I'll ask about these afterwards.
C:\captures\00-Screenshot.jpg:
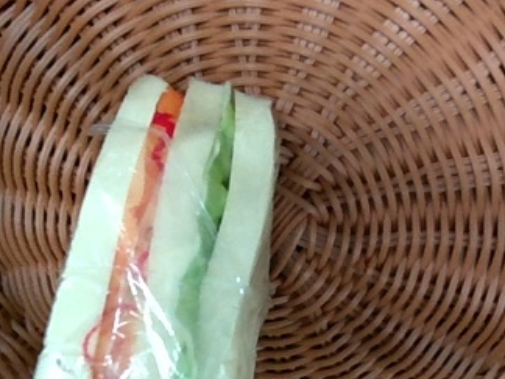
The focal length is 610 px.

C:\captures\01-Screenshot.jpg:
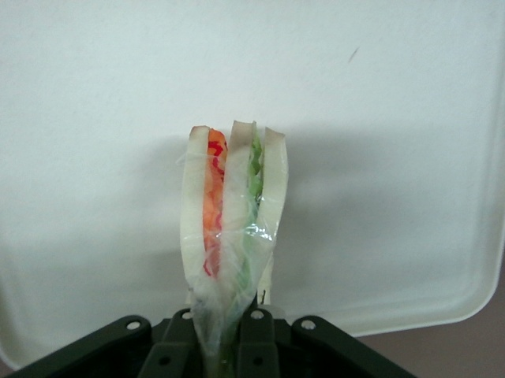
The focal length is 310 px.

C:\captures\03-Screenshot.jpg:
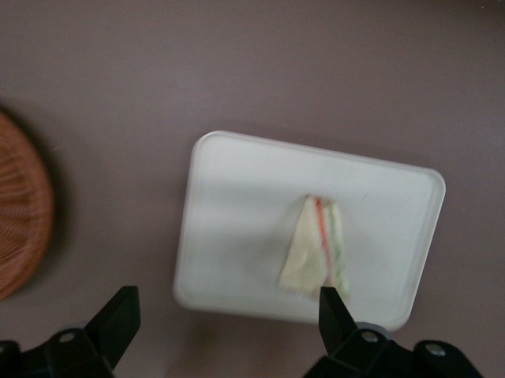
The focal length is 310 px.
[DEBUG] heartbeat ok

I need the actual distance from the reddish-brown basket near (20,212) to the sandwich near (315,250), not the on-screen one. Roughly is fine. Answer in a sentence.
The straight-line distance between the reddish-brown basket near (20,212) and the sandwich near (315,250) is 41 centimeters.
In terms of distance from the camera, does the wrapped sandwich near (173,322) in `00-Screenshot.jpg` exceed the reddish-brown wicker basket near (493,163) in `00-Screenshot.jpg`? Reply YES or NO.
NO
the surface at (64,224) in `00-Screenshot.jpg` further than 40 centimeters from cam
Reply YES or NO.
NO
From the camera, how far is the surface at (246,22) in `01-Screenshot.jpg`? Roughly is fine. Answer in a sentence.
The photo places the surface at (246,22) in `01-Screenshot.jpg` at a depth of 18 centimeters.
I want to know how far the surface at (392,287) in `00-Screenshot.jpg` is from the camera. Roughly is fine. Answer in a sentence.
The camera is separated from the surface at (392,287) in `00-Screenshot.jpg` by 22 centimeters.
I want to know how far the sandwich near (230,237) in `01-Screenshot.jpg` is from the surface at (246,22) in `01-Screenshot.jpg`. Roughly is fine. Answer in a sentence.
The distance of the sandwich near (230,237) in `01-Screenshot.jpg` from the surface at (246,22) in `01-Screenshot.jpg` is about 13 centimeters.
